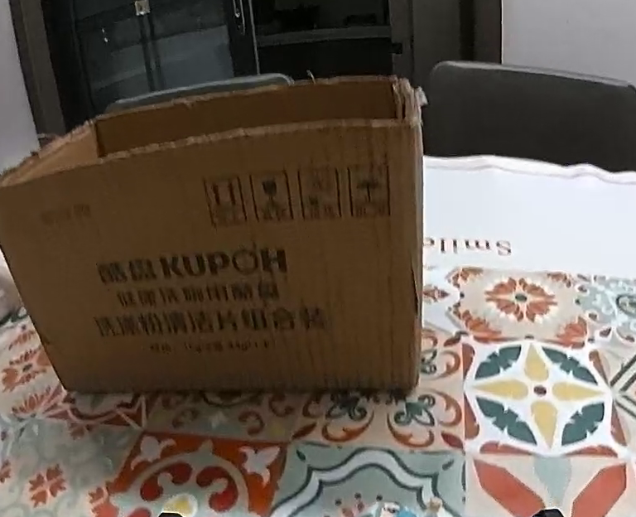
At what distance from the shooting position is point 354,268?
238 millimetres

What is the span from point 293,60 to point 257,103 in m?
3.227

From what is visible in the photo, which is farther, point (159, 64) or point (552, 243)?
point (159, 64)

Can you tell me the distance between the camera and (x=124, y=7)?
1.522 metres

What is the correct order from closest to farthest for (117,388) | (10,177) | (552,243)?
(10,177) → (117,388) → (552,243)

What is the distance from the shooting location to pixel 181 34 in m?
1.548

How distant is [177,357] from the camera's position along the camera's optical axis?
28.0cm

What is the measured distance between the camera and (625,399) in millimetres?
250

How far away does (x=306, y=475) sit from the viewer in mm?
233

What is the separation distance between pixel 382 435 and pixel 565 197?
1.305 feet

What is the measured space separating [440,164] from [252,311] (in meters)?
0.442

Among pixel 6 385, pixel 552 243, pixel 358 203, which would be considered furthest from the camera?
pixel 552 243

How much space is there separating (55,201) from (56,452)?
149 mm

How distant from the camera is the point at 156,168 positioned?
224mm

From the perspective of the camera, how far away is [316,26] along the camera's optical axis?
10.936 feet

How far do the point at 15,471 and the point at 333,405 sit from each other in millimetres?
203

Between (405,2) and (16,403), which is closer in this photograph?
(16,403)

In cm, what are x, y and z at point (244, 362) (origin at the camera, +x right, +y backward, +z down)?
(-4.1, -27.6, 5.6)

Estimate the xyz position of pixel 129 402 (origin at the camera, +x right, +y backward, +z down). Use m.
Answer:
(-0.121, -0.298, 0.085)

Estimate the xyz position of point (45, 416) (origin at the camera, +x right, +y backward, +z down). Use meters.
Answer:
(-0.186, -0.297, 0.095)

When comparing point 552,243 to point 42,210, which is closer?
point 42,210

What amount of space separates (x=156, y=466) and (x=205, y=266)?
0.362 feet

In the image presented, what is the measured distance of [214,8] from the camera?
1.488m
